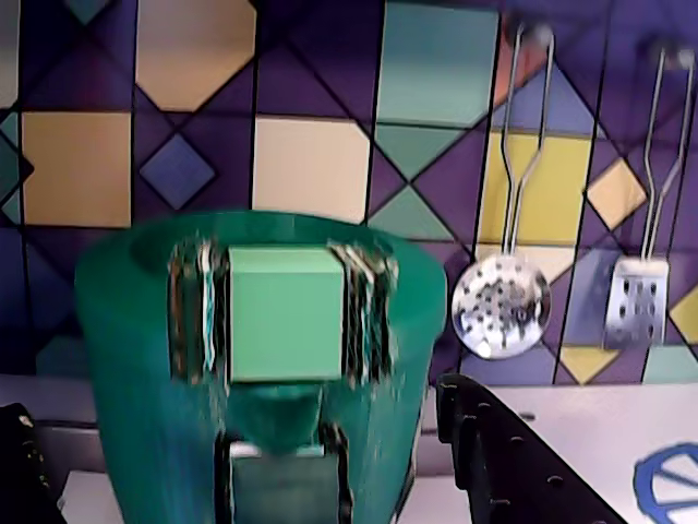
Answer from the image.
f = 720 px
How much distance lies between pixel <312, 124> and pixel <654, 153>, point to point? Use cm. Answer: 17.1 centimeters
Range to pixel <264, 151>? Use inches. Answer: 12.5 inches
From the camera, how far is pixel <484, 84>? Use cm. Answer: 32.4 centimeters
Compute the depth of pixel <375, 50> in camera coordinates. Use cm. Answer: 31.1 centimeters
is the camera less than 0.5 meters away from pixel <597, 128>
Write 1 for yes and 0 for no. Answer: 1
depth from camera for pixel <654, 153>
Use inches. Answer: 13.7 inches
